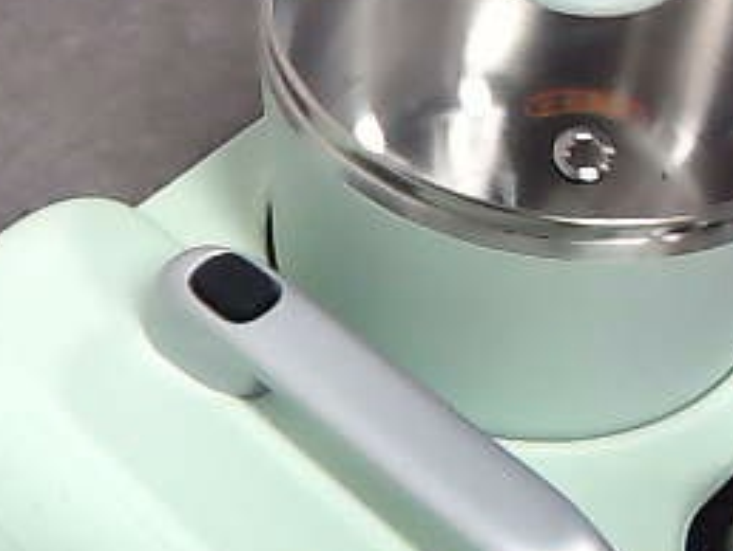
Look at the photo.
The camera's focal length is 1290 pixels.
### Please tell me whether the surface at x=123, y=89 or the surface at x=359, y=396 is farther from the camera.
Options: the surface at x=123, y=89 | the surface at x=359, y=396
the surface at x=123, y=89

### how far is the surface at x=481, y=15 from the surface at x=478, y=63 in real life
[centimetres]
1.3cm

### What's the camera's distance to the surface at x=251, y=470?
Options: 31.9cm | 69.3cm | 326.6cm | 150.5cm
31.9cm

